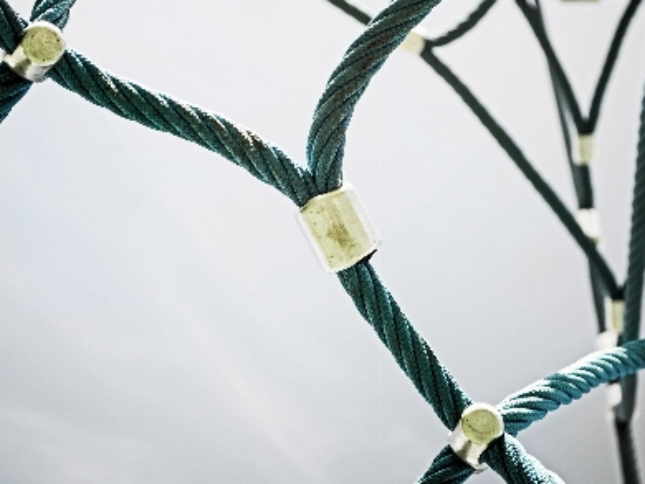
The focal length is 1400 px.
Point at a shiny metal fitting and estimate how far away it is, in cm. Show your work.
Pixel: (338, 228)
Edges: (323, 195), (354, 263)
Size in the image = √((354 − 323)² + (263 − 195)²) = 75 px
Physical size ≈ 3.8 cm
Distance from the camera = focal length × physical size ÷ size in the image = 1400 × 3.8 ÷ 75 = 70.9 cm
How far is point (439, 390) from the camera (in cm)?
71.7
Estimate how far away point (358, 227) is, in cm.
71.3
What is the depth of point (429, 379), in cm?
71.6
